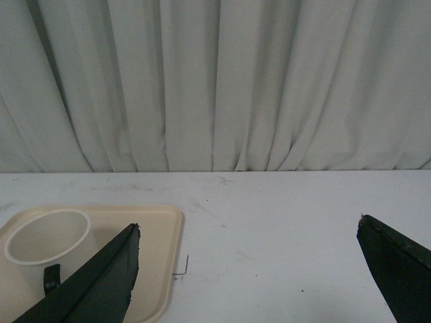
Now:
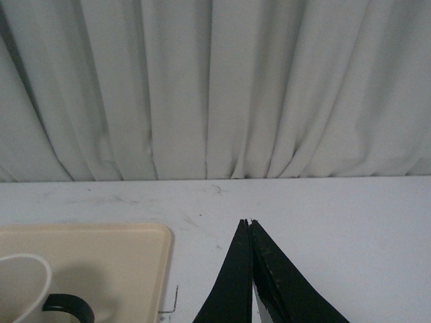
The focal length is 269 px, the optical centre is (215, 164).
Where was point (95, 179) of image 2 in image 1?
[113, 170]
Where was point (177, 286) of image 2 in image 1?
[188, 255]
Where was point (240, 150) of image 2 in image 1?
[242, 144]
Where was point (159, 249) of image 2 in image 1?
[171, 227]
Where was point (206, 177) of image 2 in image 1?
[212, 170]
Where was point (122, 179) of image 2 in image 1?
[137, 170]
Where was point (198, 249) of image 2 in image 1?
[205, 227]
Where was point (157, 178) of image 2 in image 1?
[168, 170]
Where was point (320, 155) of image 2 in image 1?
[314, 149]
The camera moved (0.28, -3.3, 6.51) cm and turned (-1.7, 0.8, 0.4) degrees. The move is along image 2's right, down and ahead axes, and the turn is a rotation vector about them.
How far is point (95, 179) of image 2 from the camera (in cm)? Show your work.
Same point in image 1: (113, 170)
Lens distortion: small
Corrected for the turn = (113, 170) rotated by (1.7, -0.8, -0.4) degrees = (109, 163)
Parallax in y = 163 - 179 = -16 px
Pixels from centre = 163 - 164 = -1 px
Depth = (focal length * move down - pixels from centre * move ahead) / parallax = (269 * (-3.3) - (-1) * 6.51) / (-16) = (-887.7 - (-6.51)) / (-16) = -881.19 / (-16) = 55.1 cm
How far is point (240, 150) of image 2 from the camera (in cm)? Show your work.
Same point in image 1: (242, 144)
Lens distortion: small
Corrected for the turn = (242, 144) rotated by (1.7, -0.8, -0.4) degrees = (238, 136)
Parallax in y = 136 - 150 = -14 px
Pixels from centre = 136 - 164 = -28 px
Depth = (focal length * move down - pixels from centre * move ahead) / parallax = (269 * (-3.3) - (-28) * 6.51) / (-14) = (-887.7 - (-182.28)) / (-14) = -705.42 / (-14) = 50.4 cm
